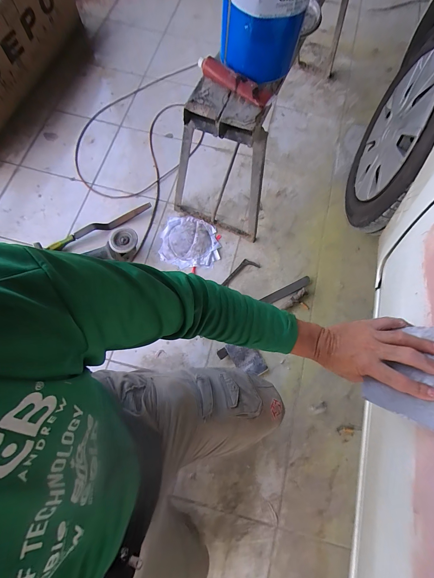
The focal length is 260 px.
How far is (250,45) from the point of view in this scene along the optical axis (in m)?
0.558

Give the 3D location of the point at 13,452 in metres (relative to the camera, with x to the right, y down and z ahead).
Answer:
(-0.142, 0.114, 0.183)

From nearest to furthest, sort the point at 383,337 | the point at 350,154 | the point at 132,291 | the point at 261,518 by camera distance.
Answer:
1. the point at 132,291
2. the point at 383,337
3. the point at 261,518
4. the point at 350,154

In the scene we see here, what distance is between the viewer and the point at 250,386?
59.5 centimetres

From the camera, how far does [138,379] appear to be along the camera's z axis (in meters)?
0.540

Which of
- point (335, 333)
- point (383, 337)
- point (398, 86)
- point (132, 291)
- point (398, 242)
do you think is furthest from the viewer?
point (398, 86)

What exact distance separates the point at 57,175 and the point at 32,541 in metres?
1.229

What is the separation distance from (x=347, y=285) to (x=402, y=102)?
56.4 centimetres

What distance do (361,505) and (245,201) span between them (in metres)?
0.965

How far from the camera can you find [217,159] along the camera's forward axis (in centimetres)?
114.0

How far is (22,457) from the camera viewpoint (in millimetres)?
189

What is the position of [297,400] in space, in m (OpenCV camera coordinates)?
(0.254, 0.350, 0.831)

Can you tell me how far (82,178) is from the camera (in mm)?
1092

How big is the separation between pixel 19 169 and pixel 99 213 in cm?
42.2

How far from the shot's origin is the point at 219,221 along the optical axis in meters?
1.020

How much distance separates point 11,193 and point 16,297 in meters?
1.190

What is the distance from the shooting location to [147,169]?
113.2 cm

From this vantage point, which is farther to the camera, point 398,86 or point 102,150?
point 102,150

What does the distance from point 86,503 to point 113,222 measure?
91.5 cm

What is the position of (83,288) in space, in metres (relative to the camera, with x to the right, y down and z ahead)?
(-0.114, -0.001, 0.226)

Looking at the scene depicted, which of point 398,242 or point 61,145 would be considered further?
point 61,145

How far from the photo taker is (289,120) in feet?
3.995

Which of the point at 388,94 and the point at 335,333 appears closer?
the point at 335,333
